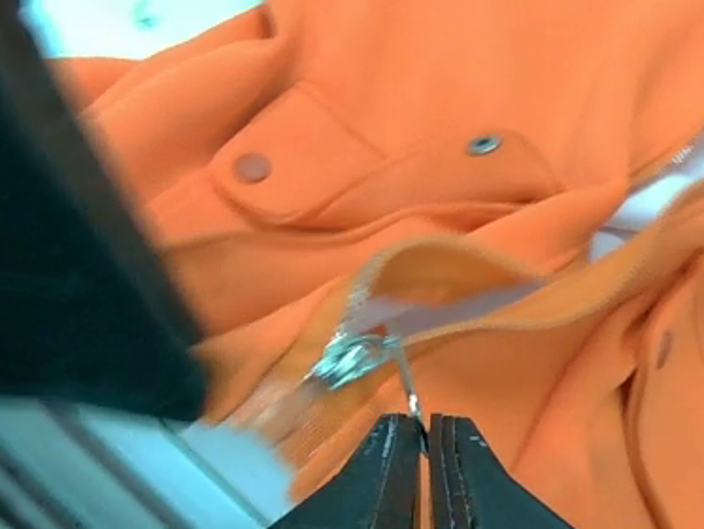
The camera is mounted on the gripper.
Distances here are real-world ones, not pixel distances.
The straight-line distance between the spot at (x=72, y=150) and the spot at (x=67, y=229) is 14 mm.
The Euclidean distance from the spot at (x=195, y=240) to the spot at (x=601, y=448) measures 198 mm.
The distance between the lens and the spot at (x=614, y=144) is 362 mm.
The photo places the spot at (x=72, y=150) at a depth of 135 mm.
